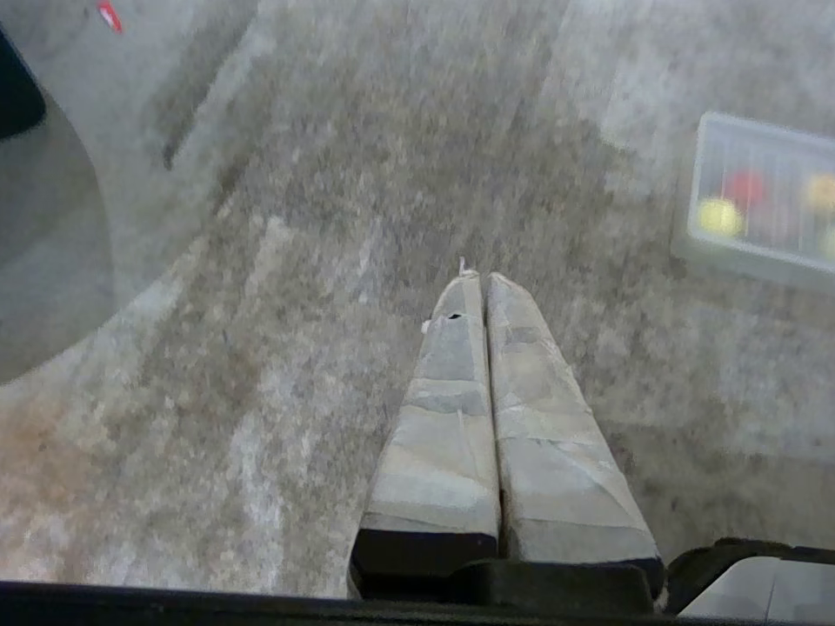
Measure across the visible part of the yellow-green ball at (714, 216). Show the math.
Physical size ≈ 5.9 cm
Edge pixels: (697, 214), (744, 220)
Size in pixels = √((744 − 697)² + (220 − 214)²) = 47 px
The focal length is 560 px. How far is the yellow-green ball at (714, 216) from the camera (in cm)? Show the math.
Depth = focal length × physical size / size in pixels = 560 × 5.9 / 47 = 70.3 cm
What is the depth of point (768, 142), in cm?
71.9
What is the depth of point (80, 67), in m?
0.790
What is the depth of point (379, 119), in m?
0.778
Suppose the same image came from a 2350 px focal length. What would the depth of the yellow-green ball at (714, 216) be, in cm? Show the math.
Depth = focal length × physical size / size in pixels = 2350 × 5.9 / 47 = 295.0 cm
